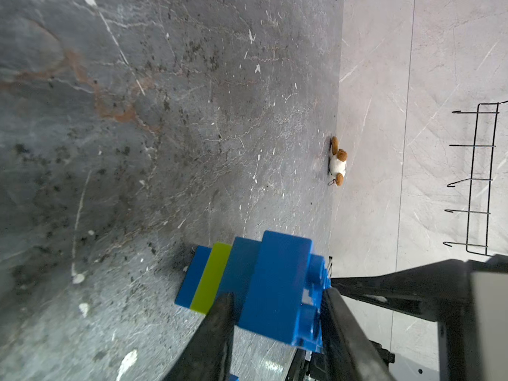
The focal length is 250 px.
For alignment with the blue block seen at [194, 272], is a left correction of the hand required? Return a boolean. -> True
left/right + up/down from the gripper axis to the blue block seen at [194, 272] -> Move 0.047 m left and 0.028 m down.
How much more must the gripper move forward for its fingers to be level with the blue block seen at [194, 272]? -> 0.040 m along the approach axis.
